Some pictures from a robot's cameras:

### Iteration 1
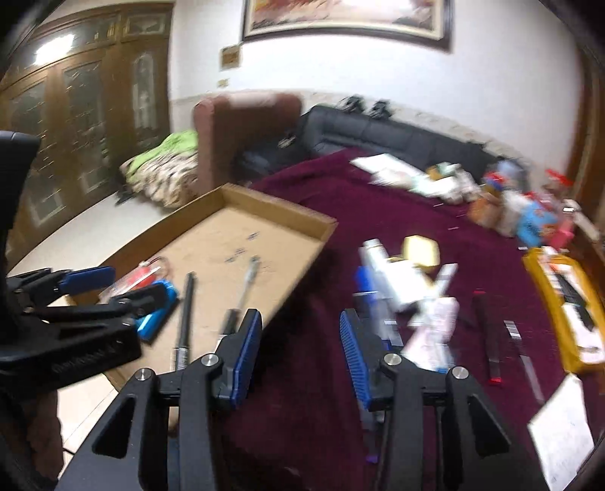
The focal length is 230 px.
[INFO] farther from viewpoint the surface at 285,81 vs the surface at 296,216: the surface at 285,81
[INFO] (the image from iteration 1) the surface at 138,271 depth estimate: 22.9 centimetres

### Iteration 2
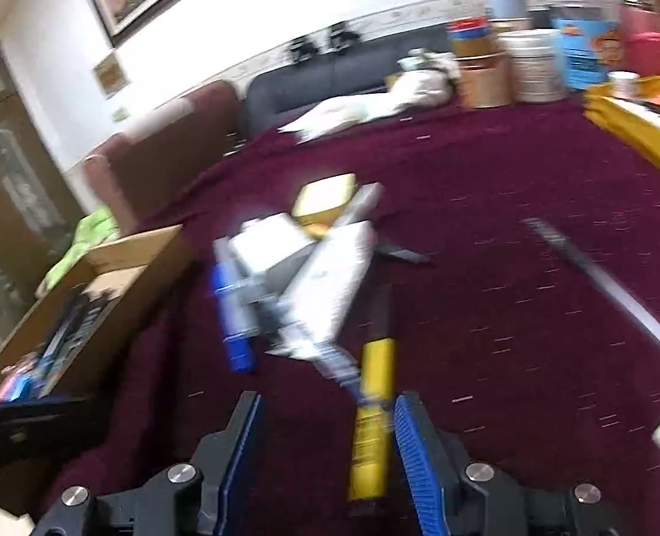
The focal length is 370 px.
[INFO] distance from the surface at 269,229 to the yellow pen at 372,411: 17.2 centimetres
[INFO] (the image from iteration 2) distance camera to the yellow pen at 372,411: 15.7 centimetres
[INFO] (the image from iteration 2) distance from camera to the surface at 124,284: 37.1 centimetres
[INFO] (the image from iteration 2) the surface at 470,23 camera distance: 40.0 centimetres
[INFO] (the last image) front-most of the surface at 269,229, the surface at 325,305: the surface at 325,305
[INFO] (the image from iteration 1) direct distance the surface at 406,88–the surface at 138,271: 188.7 centimetres
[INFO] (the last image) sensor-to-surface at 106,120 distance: 230.1 centimetres
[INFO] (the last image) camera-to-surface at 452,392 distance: 15.7 centimetres
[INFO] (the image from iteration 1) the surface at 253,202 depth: 35.3 centimetres
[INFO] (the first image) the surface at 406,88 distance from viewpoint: 126.4 centimetres
